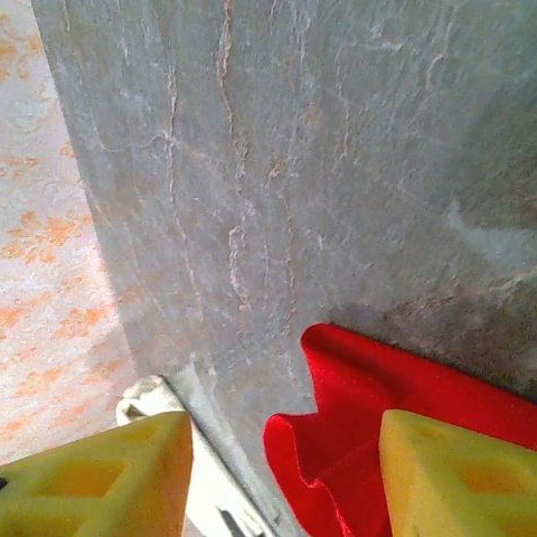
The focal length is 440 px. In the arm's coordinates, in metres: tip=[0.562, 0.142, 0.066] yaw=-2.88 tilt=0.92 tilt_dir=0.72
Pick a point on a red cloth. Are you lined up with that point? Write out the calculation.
Red cloth: pixel (367, 379)
Spot straight below the gripper: (404, 330)
Gap right in the picture ≈ -0.001 m
Gap up in the picture ≈ -0.015 m
Picture right, in the arm's axes = (cos(yaw), sin(yaw)) = (cos(-2.88), sin(-2.88)) = (-0.966, -0.259)
Picture up, in the arm's axes = (-sin(yaw), cos(yaw)) = (0.259, -0.966)
Move = gap right × picture right + gap up × picture up = -0.001 × (-0.966, -0.259) + (-0.015) × (0.259, -0.966) = (-0.003, 0.015) m
Goal = tip + move = (0.562, 0.142) + (-0.003, 0.015) = (0.559, 0.157) m
Length of the move = √((-0.003)² + 0.015²) = 0.015 m
Lined up (within 0.02 m)? 0.015 < 0.02, so yes
